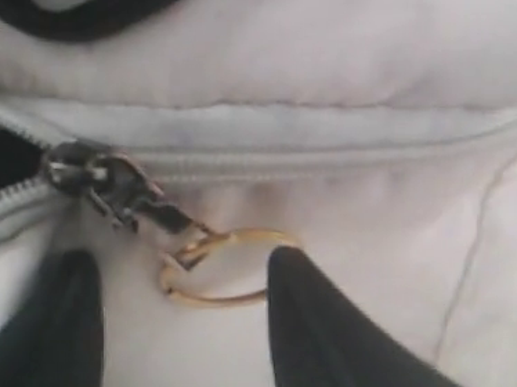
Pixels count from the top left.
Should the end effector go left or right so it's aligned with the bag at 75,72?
left

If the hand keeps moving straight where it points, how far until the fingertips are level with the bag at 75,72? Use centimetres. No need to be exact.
3

